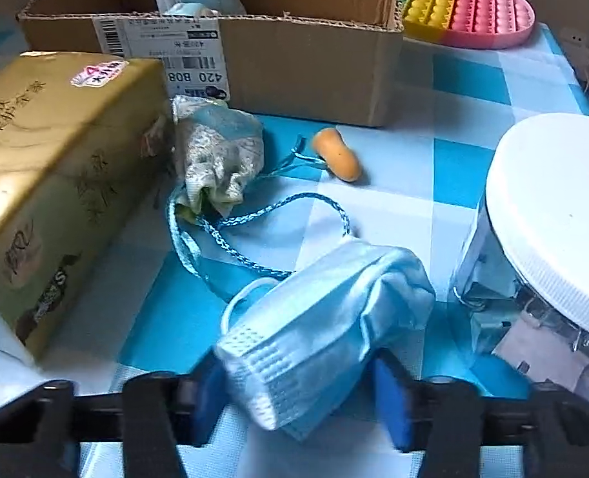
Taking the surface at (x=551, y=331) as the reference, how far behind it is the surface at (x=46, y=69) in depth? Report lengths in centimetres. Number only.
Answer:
5.7
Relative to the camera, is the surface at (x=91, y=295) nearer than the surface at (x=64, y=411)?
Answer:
No
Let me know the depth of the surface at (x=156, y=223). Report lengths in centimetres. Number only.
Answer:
21.6
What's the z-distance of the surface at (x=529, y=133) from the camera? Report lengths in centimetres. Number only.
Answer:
15.4
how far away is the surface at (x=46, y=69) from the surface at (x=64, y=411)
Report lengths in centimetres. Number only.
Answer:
18.3
